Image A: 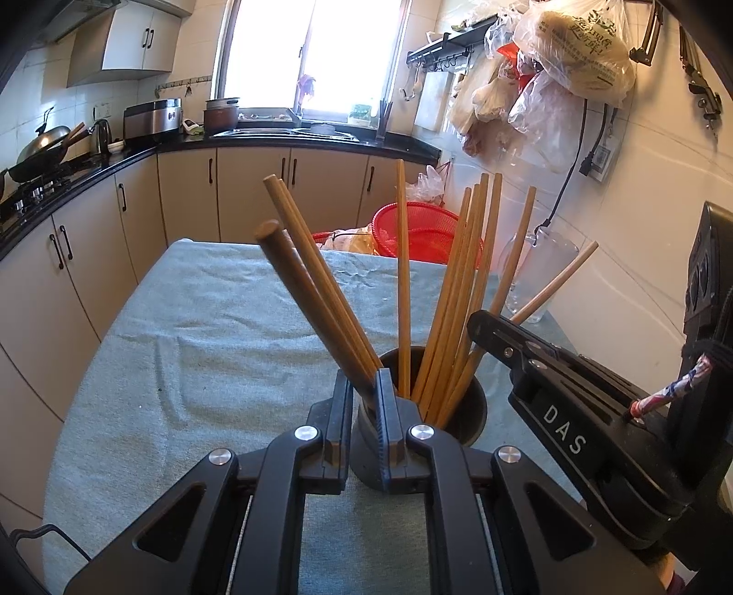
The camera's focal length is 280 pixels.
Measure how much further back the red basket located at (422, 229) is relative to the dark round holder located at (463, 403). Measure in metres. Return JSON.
{"value_m": 0.712}
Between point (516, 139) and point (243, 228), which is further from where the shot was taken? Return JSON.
{"value": "point (243, 228)"}
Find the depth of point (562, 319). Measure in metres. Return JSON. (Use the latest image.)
{"value_m": 0.537}
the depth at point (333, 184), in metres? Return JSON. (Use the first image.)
{"value_m": 1.256}
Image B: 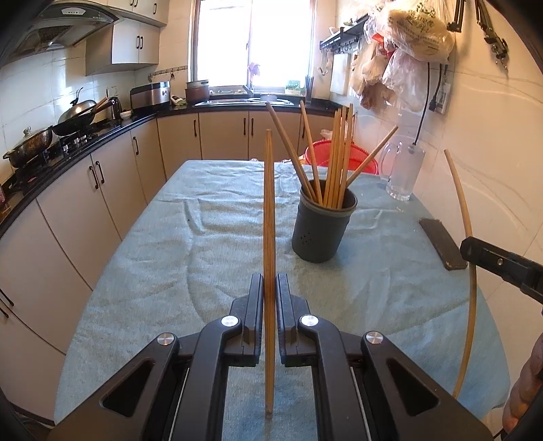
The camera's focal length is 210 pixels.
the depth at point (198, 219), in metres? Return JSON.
{"value_m": 0.366}
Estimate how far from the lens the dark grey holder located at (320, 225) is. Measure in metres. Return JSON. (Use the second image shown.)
{"value_m": 0.264}
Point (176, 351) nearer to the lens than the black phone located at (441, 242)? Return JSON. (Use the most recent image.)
{"value": true}
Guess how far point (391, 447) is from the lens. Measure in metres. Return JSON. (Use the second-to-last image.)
{"value_m": 0.074}
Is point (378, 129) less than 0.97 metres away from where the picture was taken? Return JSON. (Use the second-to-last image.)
{"value": false}
